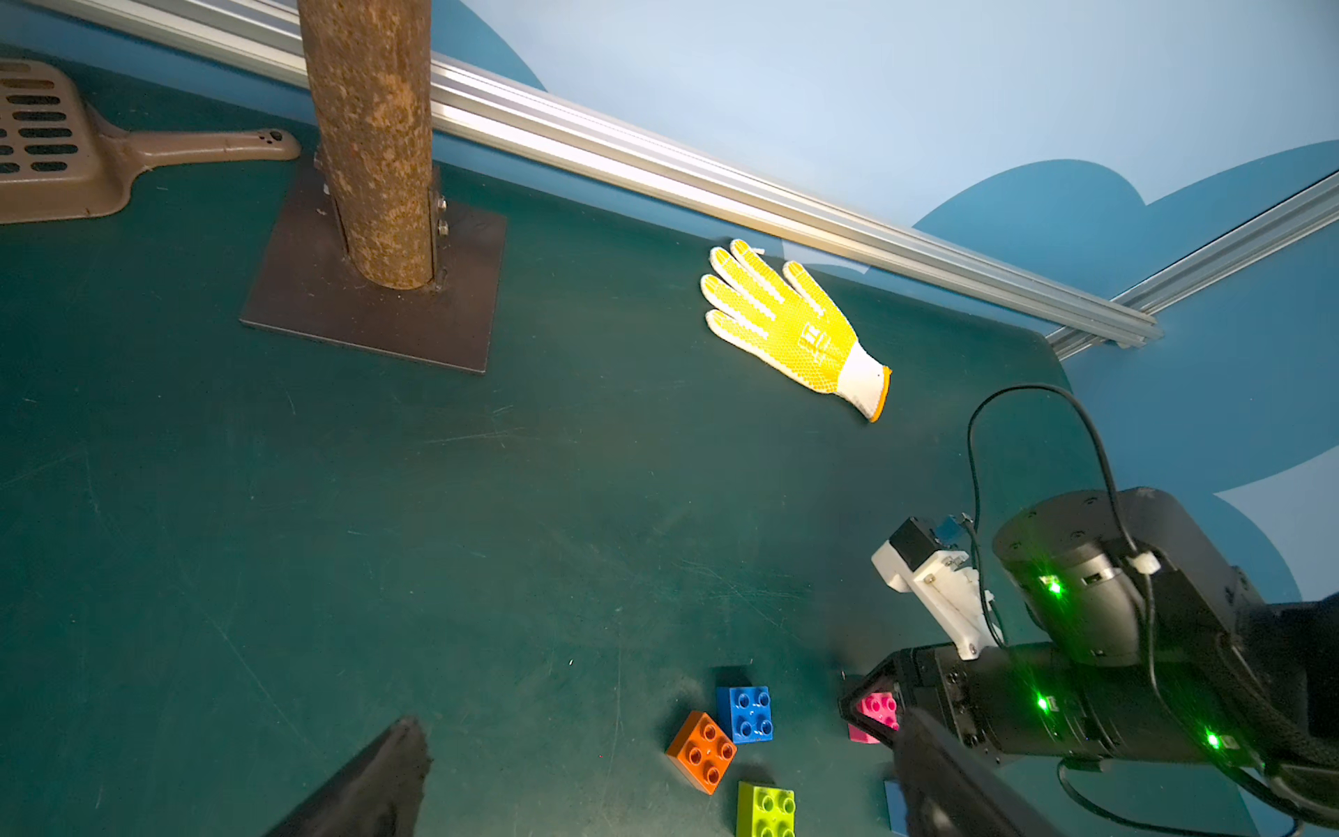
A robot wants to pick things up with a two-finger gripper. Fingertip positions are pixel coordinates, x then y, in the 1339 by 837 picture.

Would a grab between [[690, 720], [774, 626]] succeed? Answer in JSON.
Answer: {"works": false, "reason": "finger_hits_object"}

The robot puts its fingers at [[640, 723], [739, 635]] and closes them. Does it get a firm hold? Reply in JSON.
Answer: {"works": false, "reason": "misses"}

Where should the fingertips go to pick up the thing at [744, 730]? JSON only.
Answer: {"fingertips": [[699, 684], [739, 769]]}

